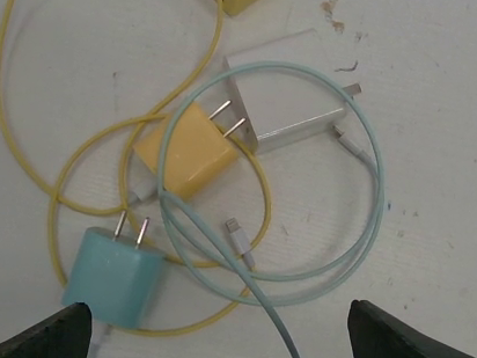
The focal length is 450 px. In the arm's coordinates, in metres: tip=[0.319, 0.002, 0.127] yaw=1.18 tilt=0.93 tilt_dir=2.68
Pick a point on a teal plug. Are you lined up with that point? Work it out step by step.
Teal plug: pixel (116, 274)
Spot straight below the gripper: (209, 294)
Offset right in the image ≈ -0.048 m
Offset up in the image ≈ 0.011 m
Image right, in the arm's axes = (cos(yaw), sin(yaw)) = (cos(1.18), sin(1.18)) = (0.381, 0.925)
Image up, in the arm's axes = (-sin(yaw), cos(yaw)) = (-0.925, 0.381)
Move = offset right * image right + offset up * image up = -0.048 * (0.381, 0.925) + 0.011 * (-0.925, 0.381) = (-0.028, -0.040) m
New position = tip + move = (0.319, 0.002) + (-0.028, -0.040) = (0.291, -0.038) m
Length of the move = sqrt((-0.028)^2 + (-0.040)^2) = 0.049 m
Lined up (within 0.02 m)? 0.049 >= 0.02, so no
